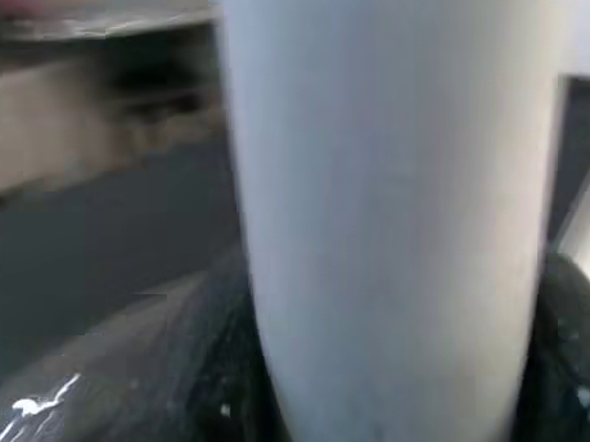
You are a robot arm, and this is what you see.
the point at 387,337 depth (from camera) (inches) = 2.2
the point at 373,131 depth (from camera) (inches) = 1.9
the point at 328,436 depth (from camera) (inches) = 2.5
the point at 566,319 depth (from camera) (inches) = 2.4
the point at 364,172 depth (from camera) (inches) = 2.0
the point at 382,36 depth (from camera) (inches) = 1.8
